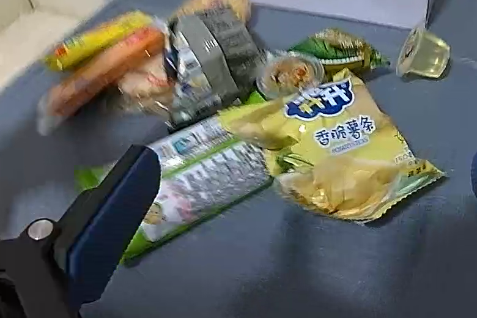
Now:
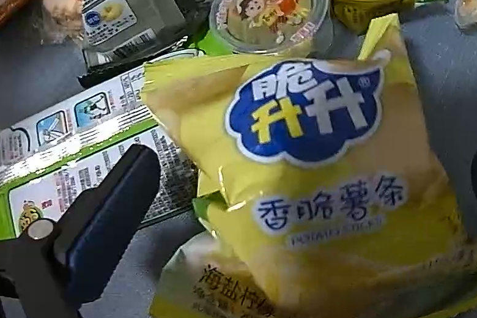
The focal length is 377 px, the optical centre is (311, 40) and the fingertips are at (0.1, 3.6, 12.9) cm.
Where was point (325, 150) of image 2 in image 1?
[335, 109]
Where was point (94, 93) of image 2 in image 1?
[186, 134]
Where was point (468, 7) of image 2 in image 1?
[402, 65]
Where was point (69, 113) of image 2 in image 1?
[169, 146]
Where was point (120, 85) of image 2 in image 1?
[202, 127]
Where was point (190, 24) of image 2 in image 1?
[240, 92]
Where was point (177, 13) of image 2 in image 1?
[234, 85]
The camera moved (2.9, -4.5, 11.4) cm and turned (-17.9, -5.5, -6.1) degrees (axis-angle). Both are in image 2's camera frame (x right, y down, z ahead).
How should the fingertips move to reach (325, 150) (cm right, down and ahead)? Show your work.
Match in image 1: (335, 109)
Lens distortion: small
Without the rotation = (335, 109) rotated by (17.9, 5.5, 6.1) degrees = (370, -5)
Disparity in y = -5 - 150 = -155 px
Pixels from centre = -5 - 40 = -45 px
Depth = (focal length · move down - pixels from centre · move ahead) / disparity = (377 · (-4.5) - (-45) · 11.4) / (-155) = (-1696.5 - (-513)) / (-155) = -1183.5 / (-155) = 7.6 cm
Right of the camera = (x - centre x) · depth / focal length = (325 - 311) · 7.6 / 377 = 0.3 cm
Down from the camera = (y - centre y) · depth / focal length = (150 - 40) · 7.6 / 377 = 2.2 cm
From the fingertips = (right, down, depth) - fingertips = (0.3, 2.2, 7.6) - (0.1, 3.6, 12.9) = (0.2, -1.4, -5.3) cm
Is that point where the fingertips would close? no
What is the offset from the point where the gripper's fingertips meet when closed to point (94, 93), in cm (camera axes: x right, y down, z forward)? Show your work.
Match in image 1: (186, 134)
Lens distortion: too large to triangulate
Depth by eye ≈ 14.1 cm
Right of the camera ≈ -9.3 cm
Down from the camera ≈ 2.3 cm
From the fingertips = (right, down, depth) - fingertips = (-9.3, 2.3, 14.1) - (0.1, 3.6, 12.9) = (-9.4, -1.3, 1.2) cm
Is that point where the fingertips would close? no
